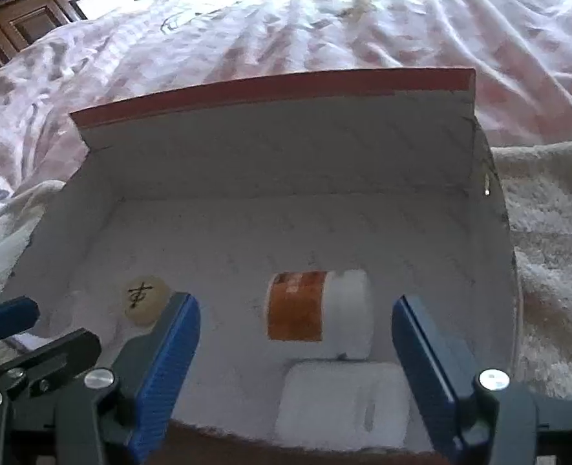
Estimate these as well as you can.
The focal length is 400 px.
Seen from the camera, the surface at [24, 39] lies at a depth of 89 cm.
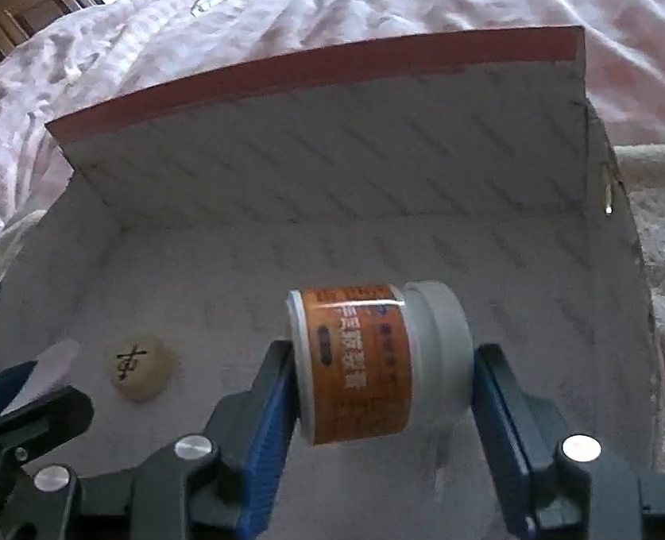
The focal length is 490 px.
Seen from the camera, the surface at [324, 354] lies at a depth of 11 cm.
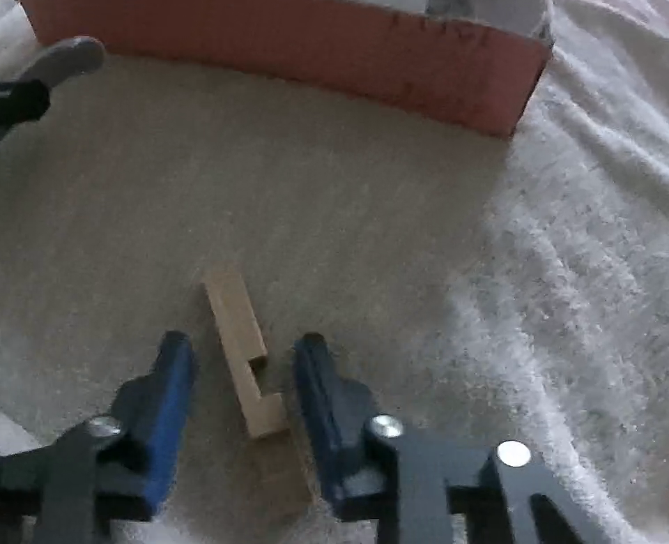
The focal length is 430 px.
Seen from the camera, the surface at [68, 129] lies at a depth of 16 cm.
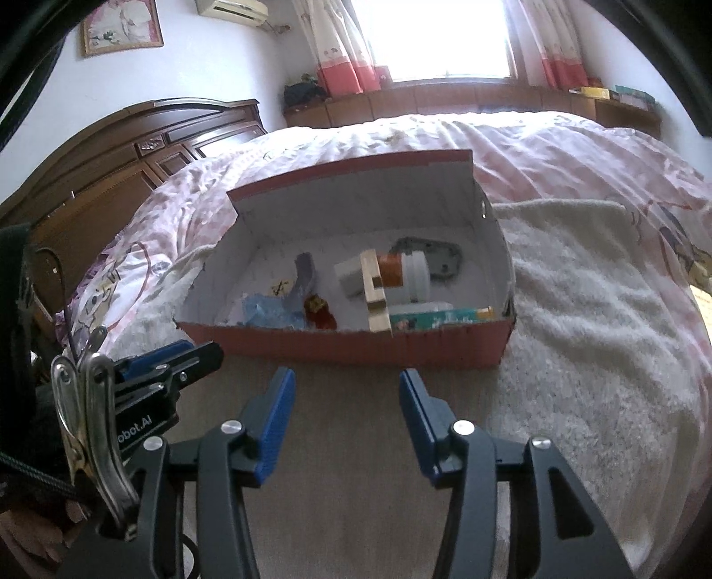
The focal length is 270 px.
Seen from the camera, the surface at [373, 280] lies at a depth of 17 cm.
